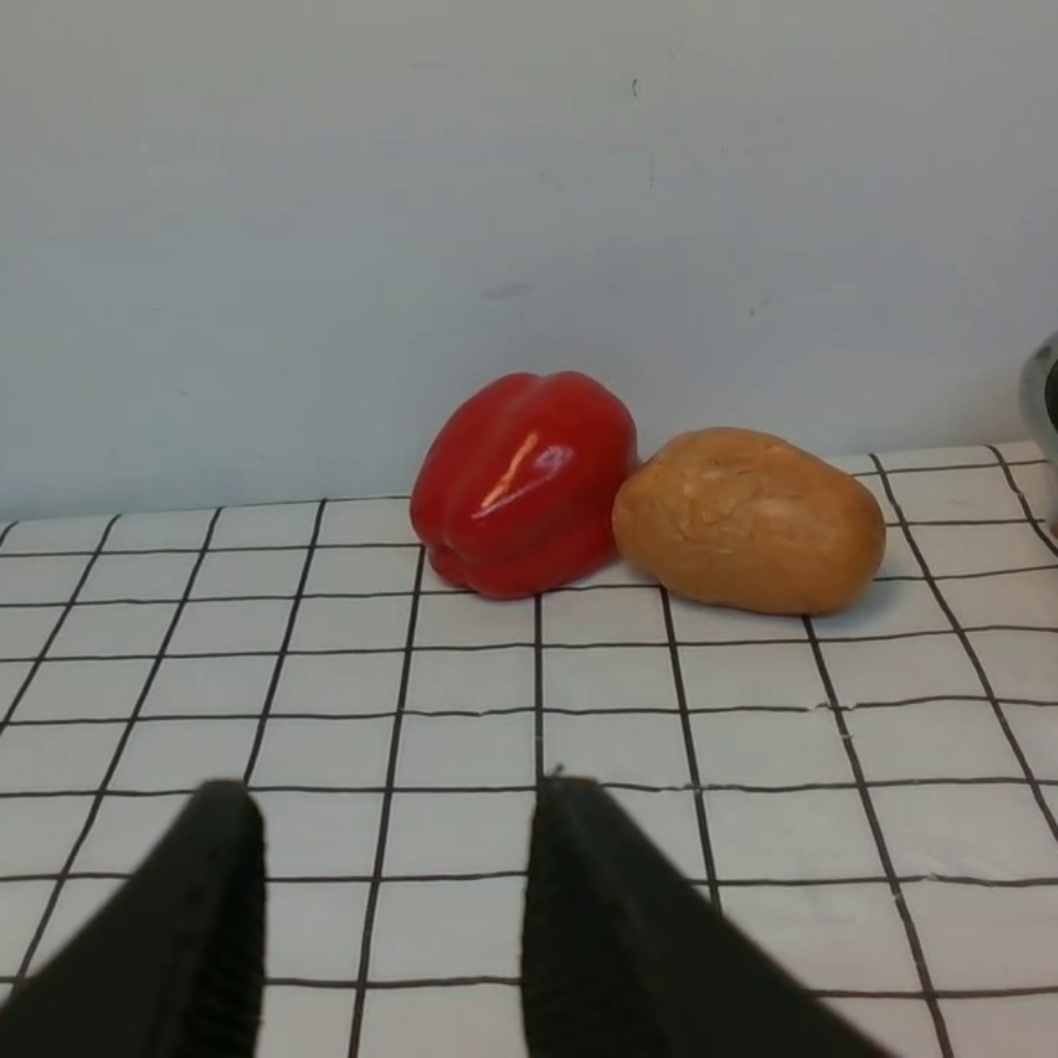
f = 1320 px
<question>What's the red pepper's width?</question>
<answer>About 70 mm.</answer>
